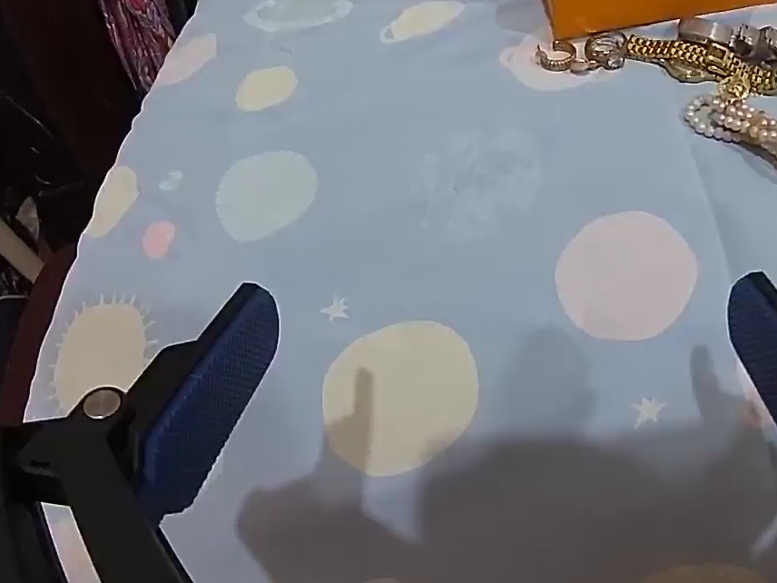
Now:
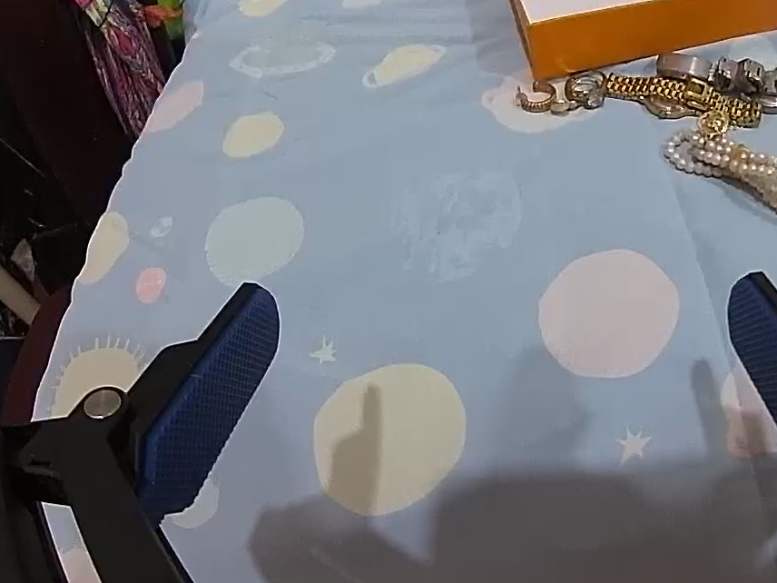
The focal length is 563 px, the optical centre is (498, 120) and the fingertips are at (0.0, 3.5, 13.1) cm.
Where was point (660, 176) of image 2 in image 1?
[679, 139]
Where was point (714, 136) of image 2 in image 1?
[735, 101]
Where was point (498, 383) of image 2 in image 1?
[511, 347]
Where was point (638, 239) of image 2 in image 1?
[656, 202]
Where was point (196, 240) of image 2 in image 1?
[206, 195]
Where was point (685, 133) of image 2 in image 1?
[706, 98]
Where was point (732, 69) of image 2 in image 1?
[754, 36]
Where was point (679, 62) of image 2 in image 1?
[700, 26]
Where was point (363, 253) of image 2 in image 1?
[378, 210]
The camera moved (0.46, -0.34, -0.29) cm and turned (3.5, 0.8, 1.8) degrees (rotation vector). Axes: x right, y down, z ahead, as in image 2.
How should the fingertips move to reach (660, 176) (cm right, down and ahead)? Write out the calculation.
Same point in image 1: (679, 139)
Lens distortion: too large to triangulate
Depth by eye ≈ 21.5 cm
Right of the camera ≈ 6.4 cm
Down from the camera ≈ 2.2 cm
Offset = (right, down, depth) − fingertips = (6.4, 2.2, 21.5) − (0.0, 3.5, 13.1) = (6.4, -1.3, 8.4) cm
Is that point where the fingertips would close? no
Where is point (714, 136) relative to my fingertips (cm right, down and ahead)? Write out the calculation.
Same point in image 1: (735, 101)
Lens distortion: too large to triangulate
Depth by eye ≈ 21.1 cm
Right of the camera ≈ 8.6 cm
Down from the camera ≈ 0.6 cm
Offset = (right, down, depth) − fingertips = (8.6, 0.6, 21.1) − (0.0, 3.5, 13.1) = (8.6, -2.9, 8.0) cm
Is that point where the fingertips would close? no
